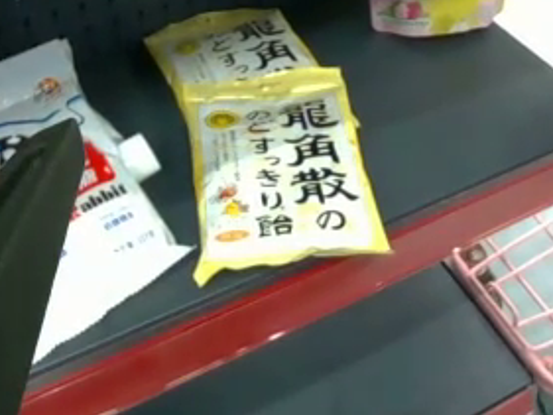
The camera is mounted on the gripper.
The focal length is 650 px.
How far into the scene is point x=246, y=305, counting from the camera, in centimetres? Roughly 43.3 cm.
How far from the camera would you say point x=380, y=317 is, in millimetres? Roughly 852 mm.
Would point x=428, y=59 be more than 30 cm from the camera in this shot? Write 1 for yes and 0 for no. 1
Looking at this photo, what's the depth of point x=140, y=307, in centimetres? Roughly 42.1 cm.
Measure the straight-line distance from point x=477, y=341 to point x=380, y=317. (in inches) Roughly 5.0 in.
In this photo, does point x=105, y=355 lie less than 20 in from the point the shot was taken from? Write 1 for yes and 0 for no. 1
